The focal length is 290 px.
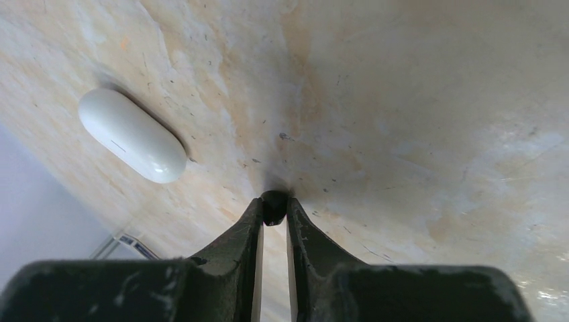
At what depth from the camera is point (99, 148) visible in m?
0.266

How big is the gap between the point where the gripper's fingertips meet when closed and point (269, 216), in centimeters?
0.8

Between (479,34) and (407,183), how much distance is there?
0.178ft

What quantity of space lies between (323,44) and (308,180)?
0.217 feet

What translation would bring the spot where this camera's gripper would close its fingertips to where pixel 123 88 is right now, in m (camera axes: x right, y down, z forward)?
(-0.086, -0.062, 0.011)

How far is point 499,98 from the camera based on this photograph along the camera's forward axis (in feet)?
0.224

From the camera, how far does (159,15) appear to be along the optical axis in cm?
10.5

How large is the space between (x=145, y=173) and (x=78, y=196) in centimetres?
56.2

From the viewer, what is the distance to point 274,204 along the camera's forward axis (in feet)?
0.475

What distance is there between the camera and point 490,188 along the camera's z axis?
87 millimetres

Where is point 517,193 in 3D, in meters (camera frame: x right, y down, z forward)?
(0.068, 0.009, 0.084)

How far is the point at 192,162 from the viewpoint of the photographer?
0.183 metres

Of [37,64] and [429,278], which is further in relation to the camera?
[37,64]

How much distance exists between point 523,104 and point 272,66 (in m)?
0.069

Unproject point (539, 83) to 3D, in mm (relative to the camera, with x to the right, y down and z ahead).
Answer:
(55, -17, 62)

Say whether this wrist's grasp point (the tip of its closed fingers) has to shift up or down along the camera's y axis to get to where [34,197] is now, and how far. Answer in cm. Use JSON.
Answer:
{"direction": "down", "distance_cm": 4.8}

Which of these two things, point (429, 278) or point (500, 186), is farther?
point (500, 186)

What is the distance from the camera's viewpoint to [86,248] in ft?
2.575

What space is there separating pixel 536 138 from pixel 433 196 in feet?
0.122

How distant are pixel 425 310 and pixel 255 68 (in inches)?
3.48

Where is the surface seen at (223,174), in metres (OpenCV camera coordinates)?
(-0.036, 0.007, 0.172)

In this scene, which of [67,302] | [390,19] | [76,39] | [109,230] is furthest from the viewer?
[109,230]

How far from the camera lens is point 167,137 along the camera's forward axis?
0.521 ft

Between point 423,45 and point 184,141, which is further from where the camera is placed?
point 184,141

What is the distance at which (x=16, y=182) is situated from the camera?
518 mm

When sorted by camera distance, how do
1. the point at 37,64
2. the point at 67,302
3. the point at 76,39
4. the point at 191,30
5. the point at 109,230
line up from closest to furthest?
the point at 67,302, the point at 191,30, the point at 76,39, the point at 37,64, the point at 109,230

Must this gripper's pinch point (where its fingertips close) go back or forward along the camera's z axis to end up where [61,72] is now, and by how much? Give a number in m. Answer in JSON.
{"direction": "forward", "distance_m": 0.037}
